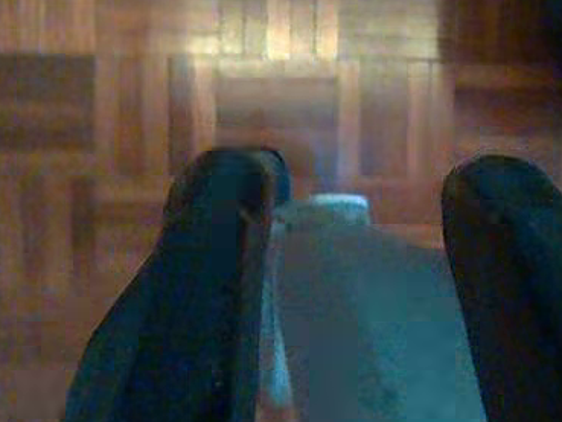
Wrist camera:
So is the surface at (236,288) further from the camera than 100 mm, would you say?
1) Yes
2) No
2)
Compute the depth of the surface at (168,221) in camera coordinates.
1) 158 mm
2) 312 mm
3) 80 mm
3)
Find the distance between the surface at (22,281) and the camera.
1) 639 mm
2) 390 mm
1)
Quick one: depth of the surface at (209,282)?
1) 66 mm
2) 124 mm
1)
What distance is the surface at (416,31) from the camera at?
1) 612 mm
2) 295 mm
1)
From the camera, how far is the surface at (352,150)?
1) 1479 mm
2) 634 mm
3) 968 mm
2)
Estimate the distance from the camera to the surface at (37,329).
1) 647 mm
2) 1283 mm
1)
